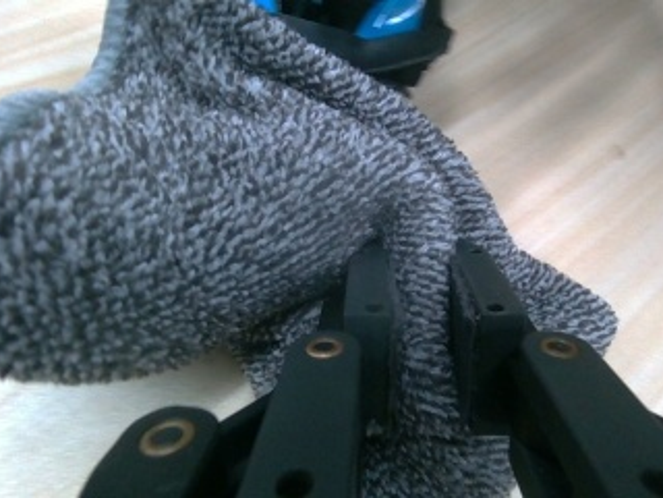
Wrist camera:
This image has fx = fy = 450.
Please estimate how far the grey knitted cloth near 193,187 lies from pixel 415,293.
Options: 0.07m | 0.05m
0.05m

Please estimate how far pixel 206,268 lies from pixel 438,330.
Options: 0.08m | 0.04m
0.04m

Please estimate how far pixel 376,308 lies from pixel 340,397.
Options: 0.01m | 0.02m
0.02m

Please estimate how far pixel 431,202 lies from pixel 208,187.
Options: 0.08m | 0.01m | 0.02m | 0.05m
0.05m

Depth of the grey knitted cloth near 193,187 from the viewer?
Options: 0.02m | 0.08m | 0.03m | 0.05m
0.08m

